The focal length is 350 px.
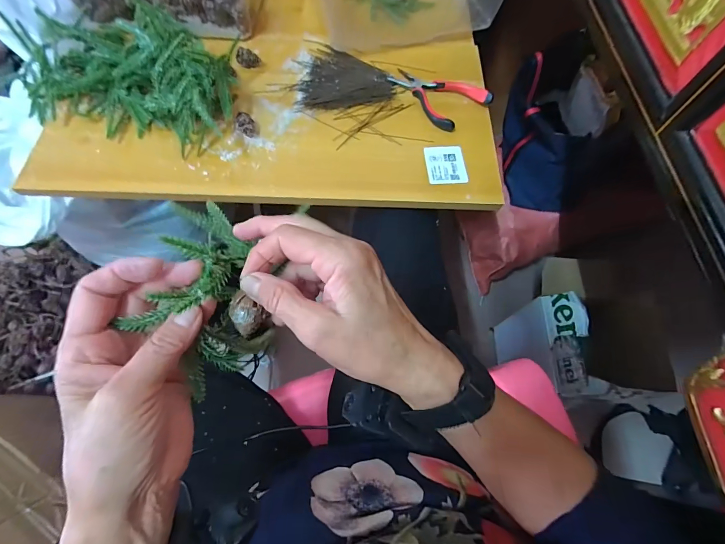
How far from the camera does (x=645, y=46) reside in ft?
0.980

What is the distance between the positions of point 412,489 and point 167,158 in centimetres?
46.5

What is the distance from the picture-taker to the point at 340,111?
47.7 centimetres

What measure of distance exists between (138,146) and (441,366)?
1.548 ft

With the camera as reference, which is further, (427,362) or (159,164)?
(159,164)

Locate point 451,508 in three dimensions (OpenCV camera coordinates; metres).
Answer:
(0.072, 0.192, 0.282)

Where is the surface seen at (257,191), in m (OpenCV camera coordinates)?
(-0.131, -0.100, 0.427)

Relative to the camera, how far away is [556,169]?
24.81 inches

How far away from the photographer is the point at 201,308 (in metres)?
0.207

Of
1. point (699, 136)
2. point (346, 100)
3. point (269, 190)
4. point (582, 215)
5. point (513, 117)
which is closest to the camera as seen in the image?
point (699, 136)

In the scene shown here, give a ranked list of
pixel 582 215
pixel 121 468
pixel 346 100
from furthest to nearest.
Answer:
pixel 582 215, pixel 346 100, pixel 121 468

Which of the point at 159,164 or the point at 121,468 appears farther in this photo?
the point at 159,164

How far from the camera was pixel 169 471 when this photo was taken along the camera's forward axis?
19.1 centimetres

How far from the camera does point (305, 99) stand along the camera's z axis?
48.3 cm

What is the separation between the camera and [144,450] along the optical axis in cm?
17.1

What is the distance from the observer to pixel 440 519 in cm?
26.7

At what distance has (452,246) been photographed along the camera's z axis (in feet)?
3.051

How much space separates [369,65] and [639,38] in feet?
1.064

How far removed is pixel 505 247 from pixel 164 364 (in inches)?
30.31

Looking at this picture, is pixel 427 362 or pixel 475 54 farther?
pixel 475 54

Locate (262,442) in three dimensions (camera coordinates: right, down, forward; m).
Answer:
(-0.119, 0.203, 0.410)

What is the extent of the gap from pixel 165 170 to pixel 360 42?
0.341m

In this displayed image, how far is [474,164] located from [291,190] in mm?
239
